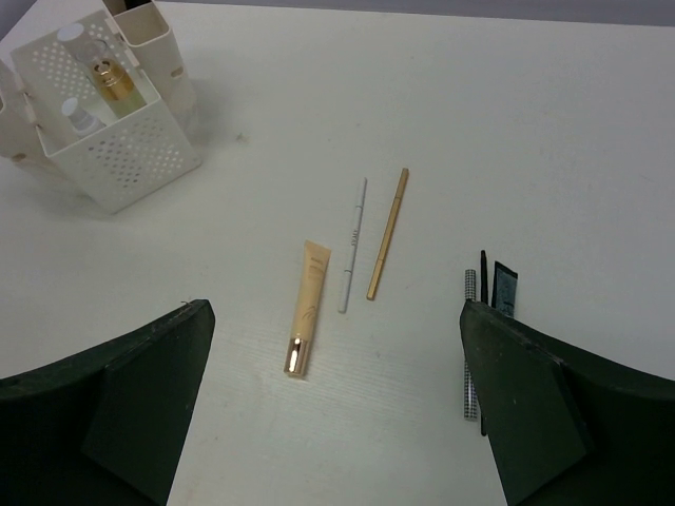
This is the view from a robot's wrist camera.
Query: Suppose a check flags an error unless the gold stick at pixel x=387, y=234 sits right of the gripper from the camera's view. Would the check pass?
Result: Yes.
Query: Suppose the gold stick at pixel x=387, y=234 gets carried past the dark tube at pixel x=505, y=286 to its far side. Would it go left or right across the image?
Result: Right.
Query: Which side of the dark tube at pixel x=505, y=286, left or right as the camera sees it, would you poke so that it slides closer to the white stick at pixel x=353, y=245?
Result: Right.
